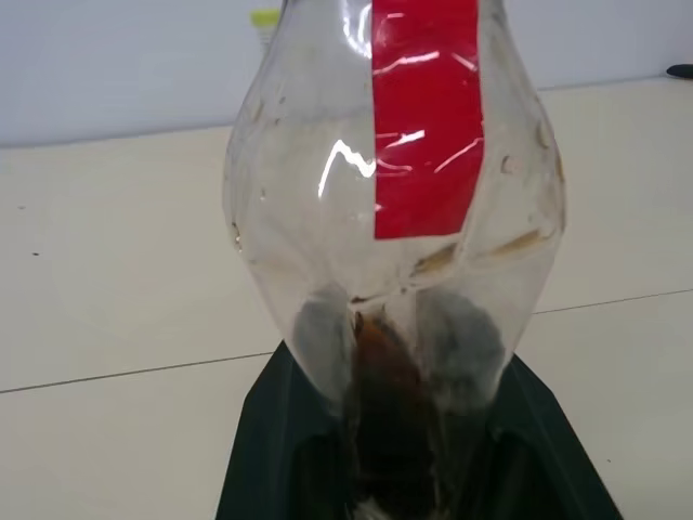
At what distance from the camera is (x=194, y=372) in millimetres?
175

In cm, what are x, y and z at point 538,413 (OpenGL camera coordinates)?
(3.1, -2.4, -6.8)

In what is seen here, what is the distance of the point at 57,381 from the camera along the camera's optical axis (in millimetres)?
176

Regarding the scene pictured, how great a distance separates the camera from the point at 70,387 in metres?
0.175

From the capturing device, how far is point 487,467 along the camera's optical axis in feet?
0.221

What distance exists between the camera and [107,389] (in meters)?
0.174

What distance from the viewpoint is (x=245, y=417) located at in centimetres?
6.6

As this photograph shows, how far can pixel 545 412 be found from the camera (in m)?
0.068

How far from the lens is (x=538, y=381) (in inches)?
2.95

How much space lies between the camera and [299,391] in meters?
0.069
